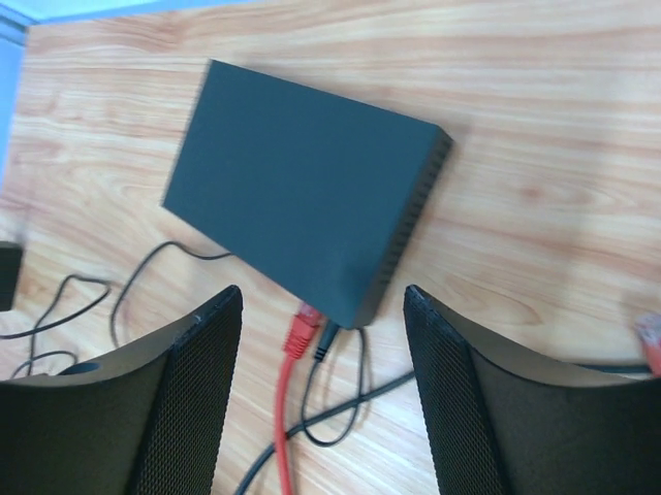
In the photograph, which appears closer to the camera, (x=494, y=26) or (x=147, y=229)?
(x=494, y=26)

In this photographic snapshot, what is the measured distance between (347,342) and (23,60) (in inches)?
20.24

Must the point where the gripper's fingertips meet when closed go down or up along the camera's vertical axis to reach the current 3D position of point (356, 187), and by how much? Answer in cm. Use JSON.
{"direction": "up", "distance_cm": 4.7}

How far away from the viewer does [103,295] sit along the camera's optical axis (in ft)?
1.04

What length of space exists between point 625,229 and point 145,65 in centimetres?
34.7

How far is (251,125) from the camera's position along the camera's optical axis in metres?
0.22

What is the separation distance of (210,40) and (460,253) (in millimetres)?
233

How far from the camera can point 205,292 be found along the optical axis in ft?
0.89

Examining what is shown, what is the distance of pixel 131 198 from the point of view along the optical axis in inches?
12.76

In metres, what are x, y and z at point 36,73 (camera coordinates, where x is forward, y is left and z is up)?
(0.436, 0.319, 0.190)

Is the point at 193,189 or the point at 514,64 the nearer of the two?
the point at 514,64

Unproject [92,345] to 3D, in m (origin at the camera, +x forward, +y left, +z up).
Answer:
(0.340, 0.200, -0.086)

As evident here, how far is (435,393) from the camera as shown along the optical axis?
0.367 ft

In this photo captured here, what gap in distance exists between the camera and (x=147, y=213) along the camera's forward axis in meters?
0.31

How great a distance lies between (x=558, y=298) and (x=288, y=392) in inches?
5.81

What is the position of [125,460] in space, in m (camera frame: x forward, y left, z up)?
(0.067, 0.034, -0.036)

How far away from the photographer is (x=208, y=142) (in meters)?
0.24

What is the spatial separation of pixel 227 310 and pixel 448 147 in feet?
0.40

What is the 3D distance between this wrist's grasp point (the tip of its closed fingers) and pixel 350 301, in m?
0.04

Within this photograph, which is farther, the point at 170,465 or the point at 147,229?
the point at 147,229

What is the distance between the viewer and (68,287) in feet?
1.21

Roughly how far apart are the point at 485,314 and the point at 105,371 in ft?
0.50

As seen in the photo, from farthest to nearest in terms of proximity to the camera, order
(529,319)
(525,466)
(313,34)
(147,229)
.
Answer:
1. (147,229)
2. (313,34)
3. (529,319)
4. (525,466)

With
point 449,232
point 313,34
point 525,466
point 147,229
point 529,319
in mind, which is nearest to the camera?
point 525,466

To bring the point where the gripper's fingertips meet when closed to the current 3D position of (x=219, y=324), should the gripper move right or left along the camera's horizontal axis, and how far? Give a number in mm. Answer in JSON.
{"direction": "left", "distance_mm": 31}

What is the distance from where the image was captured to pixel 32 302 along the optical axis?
0.41 meters

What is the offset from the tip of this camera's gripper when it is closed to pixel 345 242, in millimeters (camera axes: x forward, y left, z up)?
(37, -10, 22)
